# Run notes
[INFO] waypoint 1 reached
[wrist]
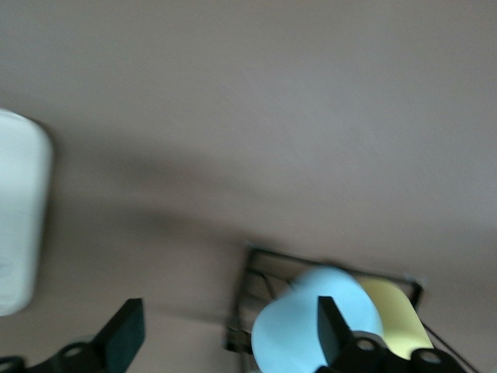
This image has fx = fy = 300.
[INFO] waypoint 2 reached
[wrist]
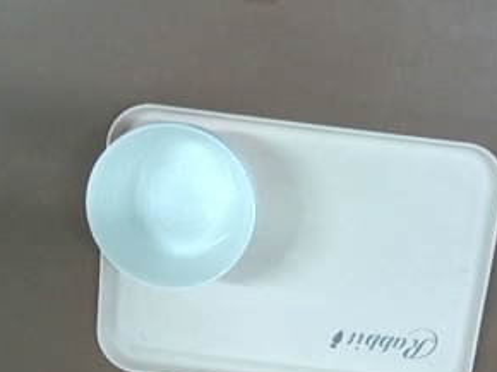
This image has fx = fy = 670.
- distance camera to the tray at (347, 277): 20.7 inches
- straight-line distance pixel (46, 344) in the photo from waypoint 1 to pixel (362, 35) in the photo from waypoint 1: 20.0 inches
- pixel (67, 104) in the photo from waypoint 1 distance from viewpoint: 12.2 inches
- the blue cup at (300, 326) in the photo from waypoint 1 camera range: 7.7 inches
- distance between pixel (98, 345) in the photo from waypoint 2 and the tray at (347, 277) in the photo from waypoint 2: 8.4 inches
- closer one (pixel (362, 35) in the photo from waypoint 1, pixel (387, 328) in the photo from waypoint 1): Pixel (387, 328) in the photo from waypoint 1
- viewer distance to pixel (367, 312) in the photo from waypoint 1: 8.7 inches
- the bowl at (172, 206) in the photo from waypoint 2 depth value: 20.3 inches
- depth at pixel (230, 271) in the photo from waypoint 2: 21.1 inches
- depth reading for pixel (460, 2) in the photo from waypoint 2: 18.8 inches
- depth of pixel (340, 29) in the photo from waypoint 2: 19.3 inches
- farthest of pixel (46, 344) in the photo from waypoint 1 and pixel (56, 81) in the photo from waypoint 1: Pixel (46, 344) in the photo from waypoint 1
